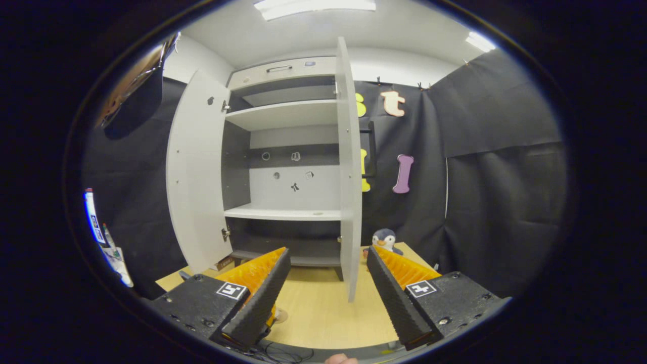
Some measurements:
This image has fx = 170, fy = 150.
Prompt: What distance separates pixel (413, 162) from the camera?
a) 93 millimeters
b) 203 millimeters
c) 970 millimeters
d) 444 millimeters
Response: c) 970 millimeters

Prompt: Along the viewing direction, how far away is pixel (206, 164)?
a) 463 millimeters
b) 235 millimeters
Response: a) 463 millimeters

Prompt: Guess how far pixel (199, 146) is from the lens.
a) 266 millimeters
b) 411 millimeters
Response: b) 411 millimeters

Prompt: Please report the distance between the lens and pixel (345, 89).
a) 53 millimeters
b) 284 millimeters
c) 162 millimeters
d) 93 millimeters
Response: b) 284 millimeters

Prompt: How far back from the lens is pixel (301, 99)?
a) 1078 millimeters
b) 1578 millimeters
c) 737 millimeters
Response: c) 737 millimeters

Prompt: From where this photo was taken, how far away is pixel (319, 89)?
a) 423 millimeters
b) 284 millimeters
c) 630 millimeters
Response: c) 630 millimeters

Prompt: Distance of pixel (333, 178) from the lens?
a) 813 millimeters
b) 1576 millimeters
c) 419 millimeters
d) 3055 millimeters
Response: a) 813 millimeters

